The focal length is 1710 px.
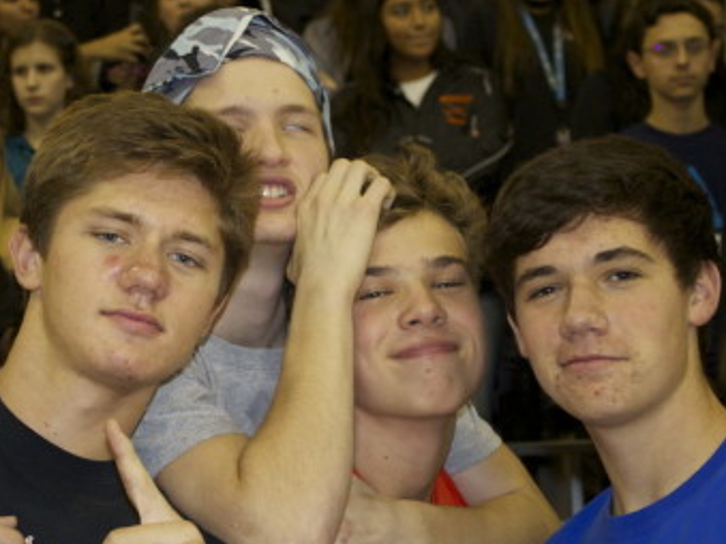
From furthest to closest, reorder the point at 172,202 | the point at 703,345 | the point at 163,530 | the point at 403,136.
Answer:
the point at 403,136
the point at 703,345
the point at 172,202
the point at 163,530

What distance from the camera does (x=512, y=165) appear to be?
764 centimetres

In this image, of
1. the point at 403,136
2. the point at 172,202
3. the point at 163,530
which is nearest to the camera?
the point at 163,530

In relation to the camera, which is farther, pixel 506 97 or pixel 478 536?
pixel 506 97

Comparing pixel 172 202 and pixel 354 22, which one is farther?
pixel 354 22

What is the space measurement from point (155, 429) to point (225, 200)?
453 mm

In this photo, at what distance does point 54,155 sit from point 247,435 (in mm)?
655

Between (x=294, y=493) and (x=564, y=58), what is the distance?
5.54 metres

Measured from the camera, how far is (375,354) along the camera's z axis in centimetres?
344

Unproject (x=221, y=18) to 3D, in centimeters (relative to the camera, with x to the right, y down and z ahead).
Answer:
(-31, -55, 370)

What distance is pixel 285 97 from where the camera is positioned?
360 cm

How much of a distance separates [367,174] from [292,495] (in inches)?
29.6

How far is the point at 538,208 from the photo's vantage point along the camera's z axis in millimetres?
3068

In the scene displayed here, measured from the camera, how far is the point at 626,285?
118 inches

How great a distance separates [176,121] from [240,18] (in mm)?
661

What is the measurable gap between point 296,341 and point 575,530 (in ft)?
2.01

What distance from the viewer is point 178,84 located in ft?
12.0

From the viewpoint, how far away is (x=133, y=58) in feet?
27.2

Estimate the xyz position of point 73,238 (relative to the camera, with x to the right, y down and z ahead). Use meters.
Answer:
(-0.51, -0.06, 3.02)

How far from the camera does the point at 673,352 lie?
116 inches

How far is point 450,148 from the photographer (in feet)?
24.2

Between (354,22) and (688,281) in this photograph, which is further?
(354,22)

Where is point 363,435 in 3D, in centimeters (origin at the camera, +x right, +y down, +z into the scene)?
(0, 34, 352)
